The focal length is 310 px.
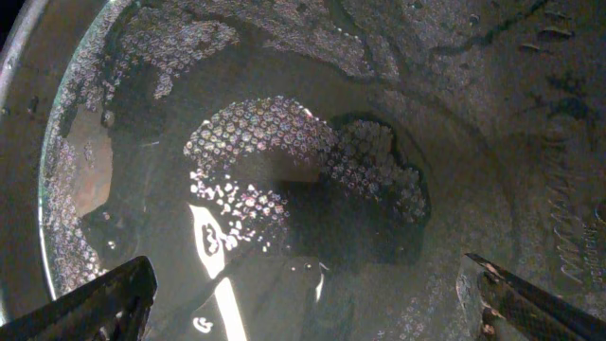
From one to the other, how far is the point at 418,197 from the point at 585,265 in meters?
0.075

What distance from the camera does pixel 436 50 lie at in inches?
5.24

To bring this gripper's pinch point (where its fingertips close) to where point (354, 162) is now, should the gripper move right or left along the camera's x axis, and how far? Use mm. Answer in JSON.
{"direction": "right", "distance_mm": 25}

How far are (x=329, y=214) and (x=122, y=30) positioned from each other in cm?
13.6

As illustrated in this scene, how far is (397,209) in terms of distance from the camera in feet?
0.465

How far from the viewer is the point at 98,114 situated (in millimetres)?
158

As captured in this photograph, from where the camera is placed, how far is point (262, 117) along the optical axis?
14.7 centimetres

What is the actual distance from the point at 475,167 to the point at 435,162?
0.057ft

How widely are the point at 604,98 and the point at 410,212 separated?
0.091 metres

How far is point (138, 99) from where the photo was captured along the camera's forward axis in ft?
0.506

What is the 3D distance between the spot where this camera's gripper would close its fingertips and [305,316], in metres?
0.070

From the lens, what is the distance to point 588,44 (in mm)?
125

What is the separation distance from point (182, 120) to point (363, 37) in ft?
0.311

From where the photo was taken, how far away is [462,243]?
5.47 inches

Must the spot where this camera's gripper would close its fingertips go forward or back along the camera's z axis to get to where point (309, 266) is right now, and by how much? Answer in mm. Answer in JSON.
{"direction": "forward", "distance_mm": 55}

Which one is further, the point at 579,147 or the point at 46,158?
the point at 46,158

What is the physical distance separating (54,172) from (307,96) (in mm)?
142

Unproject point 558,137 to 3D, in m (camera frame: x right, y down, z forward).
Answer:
(0.109, -0.013, 0.129)

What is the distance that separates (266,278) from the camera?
0.154 metres

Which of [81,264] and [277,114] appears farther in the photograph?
[81,264]

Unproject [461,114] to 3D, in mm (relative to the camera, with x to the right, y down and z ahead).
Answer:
(71, -24, 134)

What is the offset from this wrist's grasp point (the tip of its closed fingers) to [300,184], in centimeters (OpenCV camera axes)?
(0.0, -2.8, 5.2)

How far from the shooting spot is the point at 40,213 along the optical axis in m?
0.167

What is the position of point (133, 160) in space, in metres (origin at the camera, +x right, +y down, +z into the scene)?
(-0.086, -0.004, 0.158)
